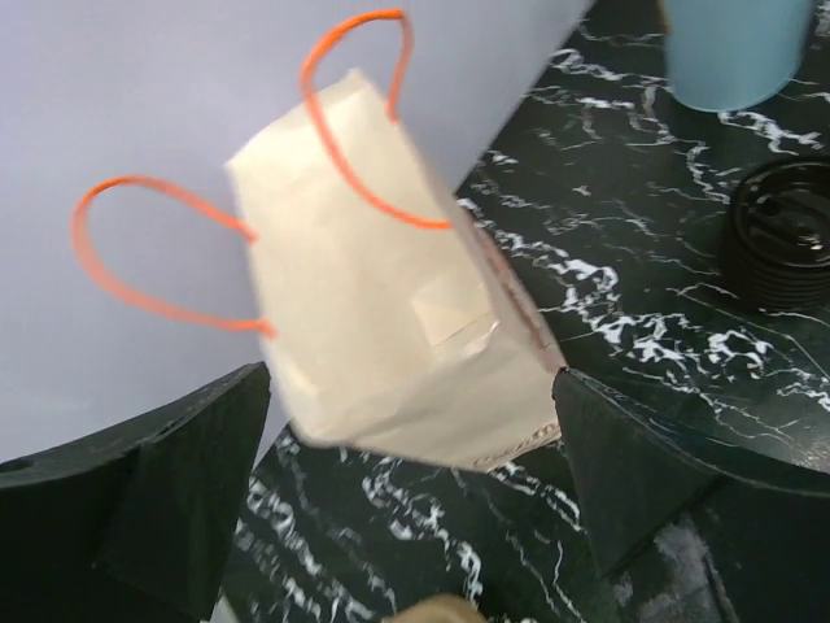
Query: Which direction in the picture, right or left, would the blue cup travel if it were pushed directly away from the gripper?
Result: right
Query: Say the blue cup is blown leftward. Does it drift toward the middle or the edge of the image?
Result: the middle
